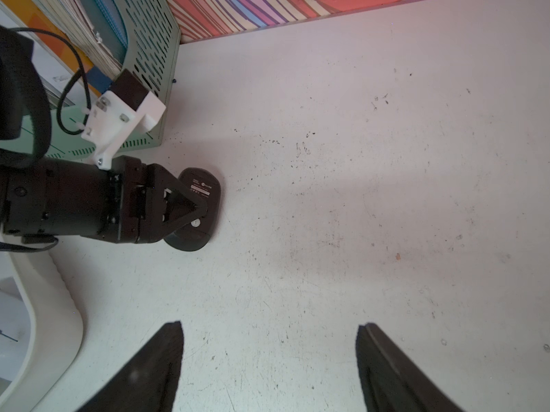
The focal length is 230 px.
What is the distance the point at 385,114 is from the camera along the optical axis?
30.7 cm

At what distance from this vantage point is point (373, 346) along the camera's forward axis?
79 mm

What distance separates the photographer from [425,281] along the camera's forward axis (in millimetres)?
231

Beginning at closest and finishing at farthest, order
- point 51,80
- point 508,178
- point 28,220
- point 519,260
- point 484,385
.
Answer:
point 28,220 → point 484,385 → point 519,260 → point 508,178 → point 51,80

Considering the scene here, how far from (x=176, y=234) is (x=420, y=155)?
30.0cm

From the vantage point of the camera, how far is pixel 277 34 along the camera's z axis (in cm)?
40.7

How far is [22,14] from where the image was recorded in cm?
21.7

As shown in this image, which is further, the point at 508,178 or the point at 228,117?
the point at 228,117

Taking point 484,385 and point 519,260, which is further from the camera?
point 519,260

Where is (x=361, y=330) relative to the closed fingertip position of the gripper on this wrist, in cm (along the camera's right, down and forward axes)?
(3.3, -0.6, -0.6)

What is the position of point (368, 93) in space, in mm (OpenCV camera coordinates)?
(131, -147, 325)

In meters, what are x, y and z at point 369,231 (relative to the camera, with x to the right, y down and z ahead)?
(0.104, 0.026, 0.258)

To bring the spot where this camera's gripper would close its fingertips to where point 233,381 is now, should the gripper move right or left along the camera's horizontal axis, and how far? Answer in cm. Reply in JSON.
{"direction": "left", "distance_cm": 4.2}

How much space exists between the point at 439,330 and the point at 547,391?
0.261 ft

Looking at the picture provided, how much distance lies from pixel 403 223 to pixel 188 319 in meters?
0.259

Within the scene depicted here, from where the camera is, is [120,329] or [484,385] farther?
[120,329]

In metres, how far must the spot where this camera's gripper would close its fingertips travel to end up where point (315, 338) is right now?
0.158

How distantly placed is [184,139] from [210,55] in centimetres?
17.2

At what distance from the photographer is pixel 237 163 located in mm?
324

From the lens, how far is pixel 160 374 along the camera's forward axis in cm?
7.3

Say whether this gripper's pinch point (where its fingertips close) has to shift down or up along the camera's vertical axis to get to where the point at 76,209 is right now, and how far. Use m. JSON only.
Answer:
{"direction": "up", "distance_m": 0.048}

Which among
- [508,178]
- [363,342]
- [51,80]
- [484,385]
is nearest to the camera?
[363,342]

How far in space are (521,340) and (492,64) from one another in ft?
1.009

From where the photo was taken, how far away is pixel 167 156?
35.3 cm

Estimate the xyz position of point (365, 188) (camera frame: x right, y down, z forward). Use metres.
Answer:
(0.107, -0.020, 0.276)

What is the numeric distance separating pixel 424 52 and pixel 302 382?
1.390ft

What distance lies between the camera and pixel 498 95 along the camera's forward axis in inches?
11.29
